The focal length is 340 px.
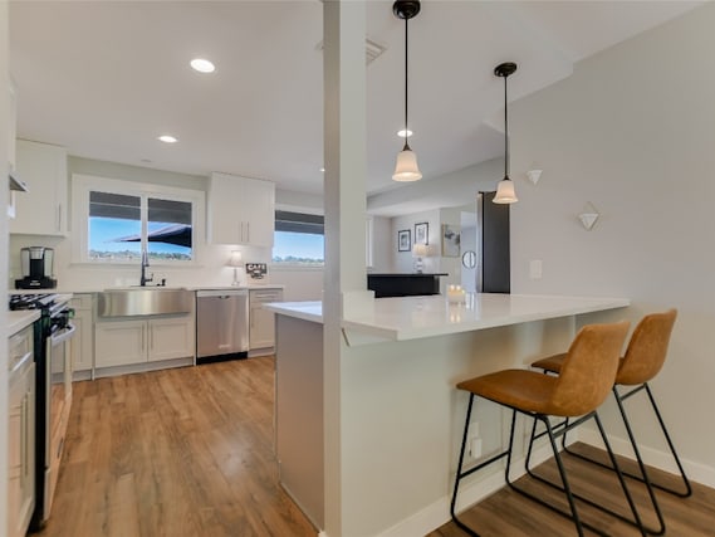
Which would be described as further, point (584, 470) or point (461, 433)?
point (584, 470)

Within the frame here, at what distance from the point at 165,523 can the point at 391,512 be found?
3.39 ft

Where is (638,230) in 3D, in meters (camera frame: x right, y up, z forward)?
(1.68, 0.23, 2.02)

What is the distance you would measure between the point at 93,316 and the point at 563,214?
178 inches

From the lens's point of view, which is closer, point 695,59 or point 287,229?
point 695,59

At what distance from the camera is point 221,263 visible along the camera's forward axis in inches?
196

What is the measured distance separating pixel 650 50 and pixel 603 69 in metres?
0.23

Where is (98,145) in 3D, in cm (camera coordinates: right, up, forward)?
(-274, 130, 367)

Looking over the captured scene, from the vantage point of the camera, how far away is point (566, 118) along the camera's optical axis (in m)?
2.34

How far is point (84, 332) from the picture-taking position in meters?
3.65

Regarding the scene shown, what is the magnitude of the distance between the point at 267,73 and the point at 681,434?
10.9ft

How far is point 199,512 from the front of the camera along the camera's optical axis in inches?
64.8

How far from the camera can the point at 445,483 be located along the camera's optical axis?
1597 mm

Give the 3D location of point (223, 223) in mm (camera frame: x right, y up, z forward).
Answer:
(-1824, 617, 4689)

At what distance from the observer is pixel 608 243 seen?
84.5 inches

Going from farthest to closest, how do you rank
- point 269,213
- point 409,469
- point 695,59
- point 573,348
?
point 269,213 → point 695,59 → point 409,469 → point 573,348

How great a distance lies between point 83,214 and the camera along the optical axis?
13.4ft

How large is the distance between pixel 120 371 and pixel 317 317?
144 inches

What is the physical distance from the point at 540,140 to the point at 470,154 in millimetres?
1502

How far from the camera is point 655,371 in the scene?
1634 millimetres

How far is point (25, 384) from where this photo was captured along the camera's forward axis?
139 centimetres

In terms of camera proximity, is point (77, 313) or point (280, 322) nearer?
point (280, 322)

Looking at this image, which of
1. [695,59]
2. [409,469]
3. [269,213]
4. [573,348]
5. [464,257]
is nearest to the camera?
[573,348]
